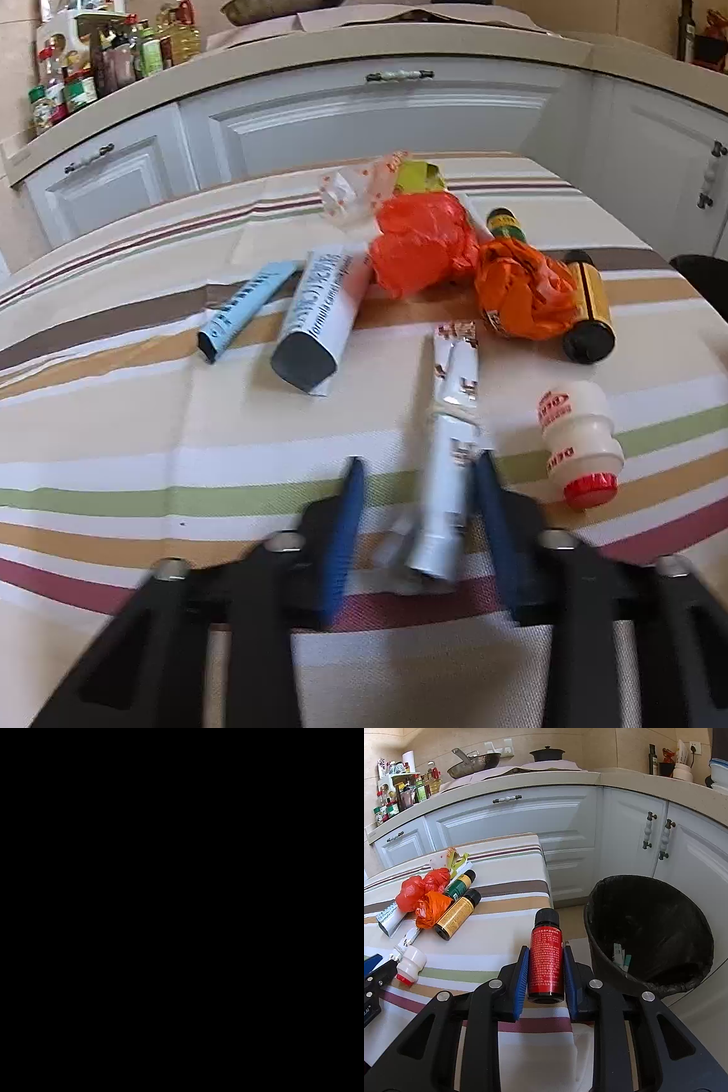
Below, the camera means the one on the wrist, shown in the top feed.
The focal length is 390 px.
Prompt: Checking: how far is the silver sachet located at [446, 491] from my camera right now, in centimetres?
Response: Roughly 10.4 cm.

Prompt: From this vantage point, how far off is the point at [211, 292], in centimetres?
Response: It's 22.7 cm away.

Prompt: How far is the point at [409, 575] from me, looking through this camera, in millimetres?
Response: Roughly 92 mm from the viewpoint.

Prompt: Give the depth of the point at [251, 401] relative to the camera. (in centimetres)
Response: The depth is 16.0 cm.

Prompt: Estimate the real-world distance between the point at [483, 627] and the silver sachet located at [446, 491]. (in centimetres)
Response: About 4.3 cm, straight-line.

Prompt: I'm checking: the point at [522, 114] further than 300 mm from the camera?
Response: yep

